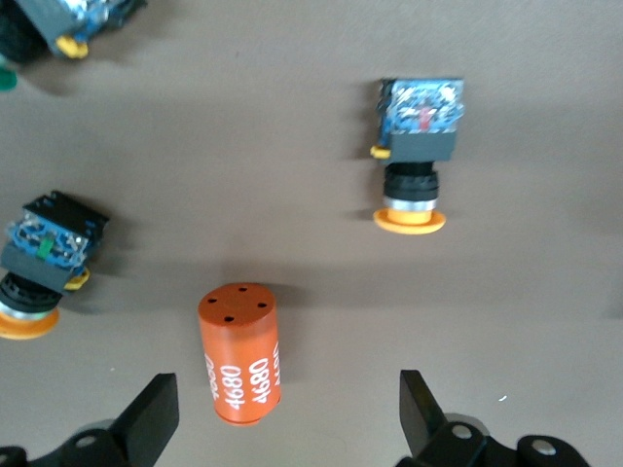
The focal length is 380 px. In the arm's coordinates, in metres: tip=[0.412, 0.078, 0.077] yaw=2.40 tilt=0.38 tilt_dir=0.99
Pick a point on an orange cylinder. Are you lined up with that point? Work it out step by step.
Orange cylinder: pixel (237, 311)
Spot straight below the gripper: (289, 273)
Error right in the image ≈ -0.030 m
Error up in the image ≈ -0.006 m
Image right, in the arm's axes = (cos(yaw), sin(yaw)) = (cos(2.40), sin(2.40)) = (-0.737, 0.675)
Image up, in the arm's axes = (-sin(yaw), cos(yaw)) = (-0.675, -0.737)
Move = error right * image right + error up * image up = -0.030 * (-0.737, 0.675) + (-0.006) * (-0.675, -0.737) = (0.026, -0.016) m
New position = tip + move = (0.412, 0.078) + (0.026, -0.016) = (0.438, 0.062) m
Distance to move = sqrt(0.026^2 + (-0.016)^2) = 0.031 m
Lined up (within 0.02 m)? 0.031 >= 0.02, so no
